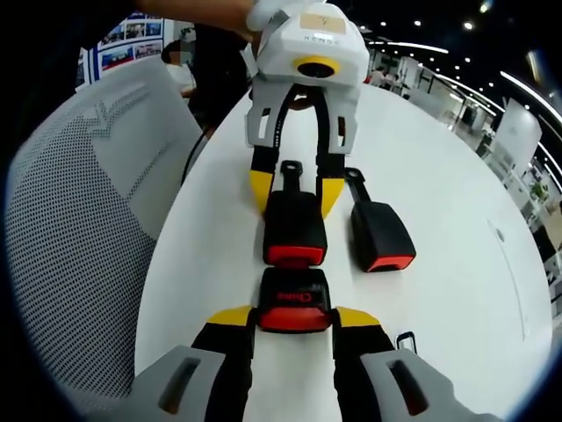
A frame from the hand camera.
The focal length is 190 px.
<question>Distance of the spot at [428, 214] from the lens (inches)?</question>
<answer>approx. 8.6 inches</answer>
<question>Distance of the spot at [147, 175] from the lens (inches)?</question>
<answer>approx. 9.0 inches</answer>
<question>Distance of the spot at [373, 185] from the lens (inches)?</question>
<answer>approx. 9.6 inches</answer>
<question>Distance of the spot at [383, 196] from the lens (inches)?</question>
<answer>approx. 9.1 inches</answer>
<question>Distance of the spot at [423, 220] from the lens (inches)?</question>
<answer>approx. 8.3 inches</answer>
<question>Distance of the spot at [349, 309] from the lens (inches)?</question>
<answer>approx. 3.9 inches</answer>
